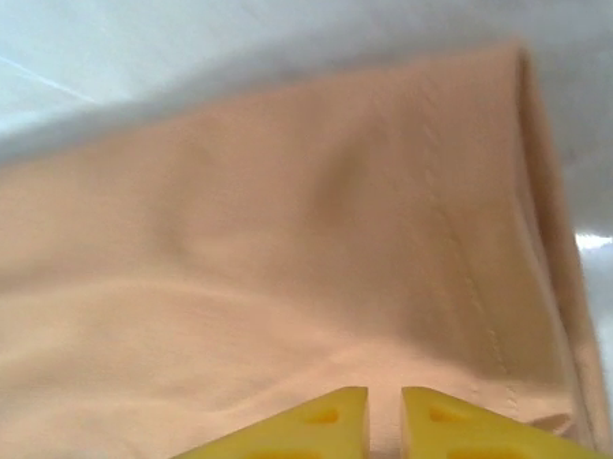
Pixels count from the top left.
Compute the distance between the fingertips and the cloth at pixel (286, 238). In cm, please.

3.6 centimetres.

